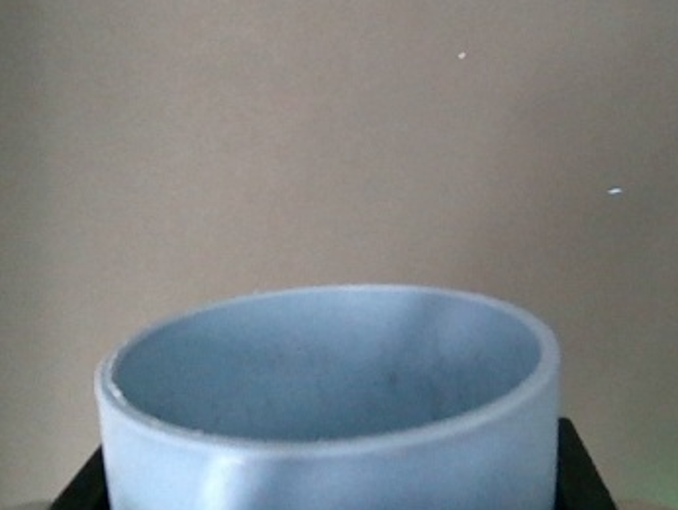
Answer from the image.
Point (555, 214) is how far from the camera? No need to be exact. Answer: 582 mm
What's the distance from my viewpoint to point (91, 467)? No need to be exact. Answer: 137 mm
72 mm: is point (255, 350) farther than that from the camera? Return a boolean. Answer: true
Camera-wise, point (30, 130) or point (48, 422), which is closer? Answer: point (30, 130)
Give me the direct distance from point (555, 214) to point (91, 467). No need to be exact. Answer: 498 mm
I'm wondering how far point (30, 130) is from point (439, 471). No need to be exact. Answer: 583 mm
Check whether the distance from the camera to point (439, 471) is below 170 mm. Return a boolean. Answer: true
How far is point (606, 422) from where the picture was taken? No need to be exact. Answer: 728 mm
